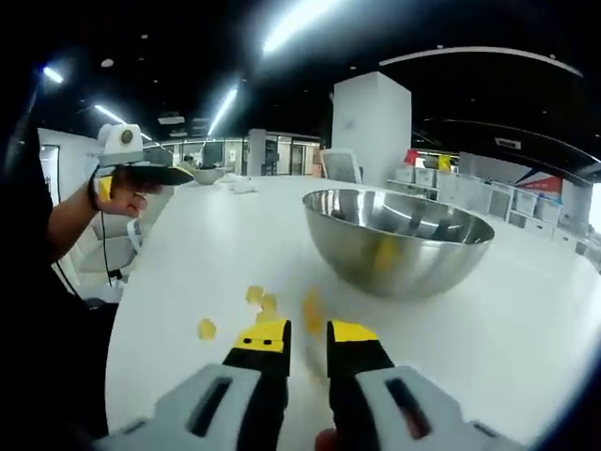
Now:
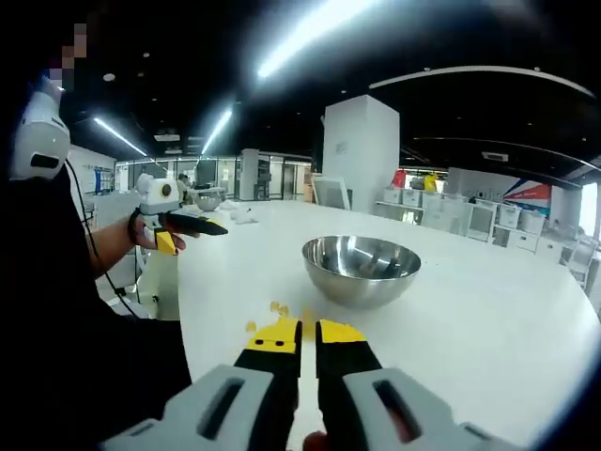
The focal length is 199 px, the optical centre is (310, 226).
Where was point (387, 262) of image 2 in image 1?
[435, 225]
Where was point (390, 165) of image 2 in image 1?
[401, 144]
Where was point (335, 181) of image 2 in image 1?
[346, 153]
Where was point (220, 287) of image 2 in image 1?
[184, 262]
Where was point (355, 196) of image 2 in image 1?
[366, 174]
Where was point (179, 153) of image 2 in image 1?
[185, 136]
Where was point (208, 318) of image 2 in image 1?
[151, 307]
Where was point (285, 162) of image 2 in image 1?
[293, 142]
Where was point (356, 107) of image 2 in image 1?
[366, 84]
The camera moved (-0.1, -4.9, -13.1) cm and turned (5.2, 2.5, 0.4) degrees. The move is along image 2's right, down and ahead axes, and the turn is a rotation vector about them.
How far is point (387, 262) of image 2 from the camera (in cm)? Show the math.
Same point in image 1: (435, 225)
Lens distortion: too large to triangulate
Estimated depth ≈ 34.0 cm
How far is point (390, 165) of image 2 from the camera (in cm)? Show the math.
Same point in image 1: (401, 144)
Lens distortion: too large to triangulate
Estimated depth ≈ 331.7 cm
